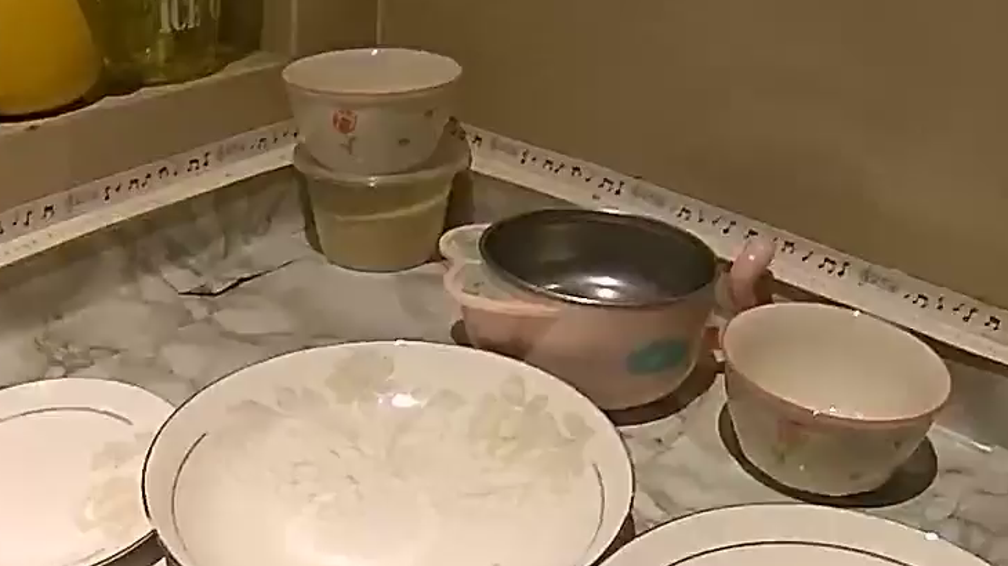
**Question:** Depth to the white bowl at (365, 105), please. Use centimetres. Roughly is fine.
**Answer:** 58 centimetres

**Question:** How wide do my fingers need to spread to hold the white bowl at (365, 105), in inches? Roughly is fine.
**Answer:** 4 inches

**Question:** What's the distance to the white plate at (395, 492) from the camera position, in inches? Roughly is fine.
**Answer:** 18 inches

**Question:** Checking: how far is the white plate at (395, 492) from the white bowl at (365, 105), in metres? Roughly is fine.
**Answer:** 0.25 metres

